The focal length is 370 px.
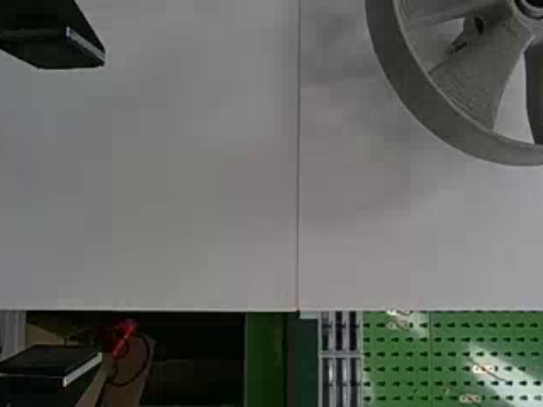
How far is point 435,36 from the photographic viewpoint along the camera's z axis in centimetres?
42.3

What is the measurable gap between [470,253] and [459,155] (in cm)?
11.2

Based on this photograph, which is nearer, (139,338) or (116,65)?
(116,65)

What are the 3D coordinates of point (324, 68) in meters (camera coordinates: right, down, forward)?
(0.062, -0.155, 0.420)

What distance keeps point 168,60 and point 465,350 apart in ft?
4.271

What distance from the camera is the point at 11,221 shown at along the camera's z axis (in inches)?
16.07

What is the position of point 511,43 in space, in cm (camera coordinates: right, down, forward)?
(20.5, -13.7, 30.4)

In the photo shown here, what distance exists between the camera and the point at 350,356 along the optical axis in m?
1.076

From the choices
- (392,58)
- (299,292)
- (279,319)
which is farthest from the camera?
(279,319)

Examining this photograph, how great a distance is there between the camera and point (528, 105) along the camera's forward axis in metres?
0.339

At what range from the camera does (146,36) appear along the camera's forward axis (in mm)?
425

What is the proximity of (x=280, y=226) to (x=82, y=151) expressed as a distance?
0.776 ft

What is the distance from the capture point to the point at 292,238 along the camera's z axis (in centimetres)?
40.3

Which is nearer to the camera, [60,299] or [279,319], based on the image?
[60,299]

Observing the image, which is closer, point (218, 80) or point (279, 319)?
point (218, 80)

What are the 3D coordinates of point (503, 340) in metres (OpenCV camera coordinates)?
(0.798, 0.471, 1.220)

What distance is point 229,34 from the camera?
1.393ft

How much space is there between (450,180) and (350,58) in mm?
181

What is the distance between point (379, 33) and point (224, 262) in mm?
269

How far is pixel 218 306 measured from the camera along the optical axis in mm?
398

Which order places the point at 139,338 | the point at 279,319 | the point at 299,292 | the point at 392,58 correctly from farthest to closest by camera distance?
the point at 139,338 > the point at 279,319 > the point at 299,292 > the point at 392,58

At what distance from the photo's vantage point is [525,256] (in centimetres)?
40.1

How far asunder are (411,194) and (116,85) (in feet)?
1.167
